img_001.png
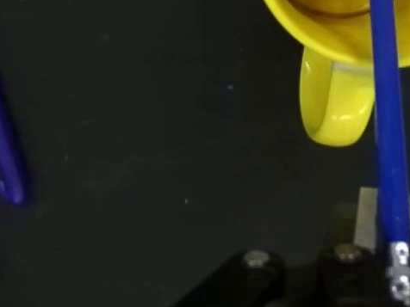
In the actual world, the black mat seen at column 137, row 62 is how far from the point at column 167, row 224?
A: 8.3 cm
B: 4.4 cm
A
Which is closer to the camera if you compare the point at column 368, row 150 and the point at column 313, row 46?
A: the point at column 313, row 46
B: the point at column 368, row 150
A
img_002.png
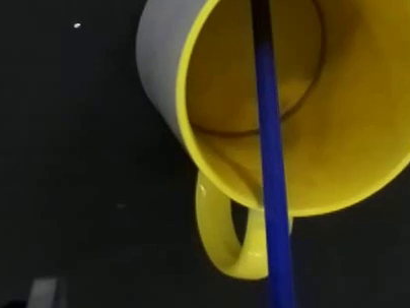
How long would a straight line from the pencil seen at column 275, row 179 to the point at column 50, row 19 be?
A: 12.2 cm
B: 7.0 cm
A
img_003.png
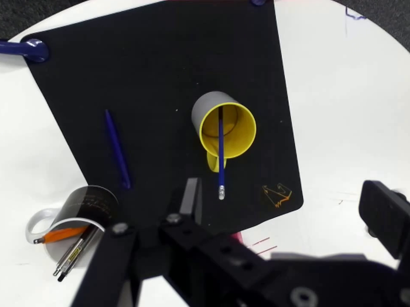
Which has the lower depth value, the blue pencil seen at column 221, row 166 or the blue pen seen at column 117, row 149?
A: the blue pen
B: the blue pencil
B
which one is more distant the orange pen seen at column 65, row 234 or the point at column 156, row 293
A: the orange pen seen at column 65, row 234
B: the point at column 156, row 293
B
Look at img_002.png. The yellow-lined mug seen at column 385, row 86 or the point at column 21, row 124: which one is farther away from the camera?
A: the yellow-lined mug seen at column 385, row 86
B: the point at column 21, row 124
B
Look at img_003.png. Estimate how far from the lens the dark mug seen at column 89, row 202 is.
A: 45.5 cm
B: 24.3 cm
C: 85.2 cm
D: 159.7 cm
A
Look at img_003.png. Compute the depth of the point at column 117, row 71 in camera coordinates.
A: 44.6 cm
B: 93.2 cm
A
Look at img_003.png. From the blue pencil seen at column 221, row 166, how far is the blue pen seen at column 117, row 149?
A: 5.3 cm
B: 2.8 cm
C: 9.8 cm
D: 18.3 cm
D
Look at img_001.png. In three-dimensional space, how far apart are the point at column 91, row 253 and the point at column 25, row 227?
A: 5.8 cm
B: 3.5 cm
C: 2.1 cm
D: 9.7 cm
B
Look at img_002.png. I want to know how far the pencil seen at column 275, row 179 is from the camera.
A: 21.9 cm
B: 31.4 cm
A
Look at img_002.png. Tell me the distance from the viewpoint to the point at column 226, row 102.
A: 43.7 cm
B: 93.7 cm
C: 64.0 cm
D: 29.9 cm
D
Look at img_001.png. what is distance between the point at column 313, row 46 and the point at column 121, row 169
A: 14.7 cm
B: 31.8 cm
A
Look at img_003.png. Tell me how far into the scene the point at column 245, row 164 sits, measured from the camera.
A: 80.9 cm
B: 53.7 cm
B
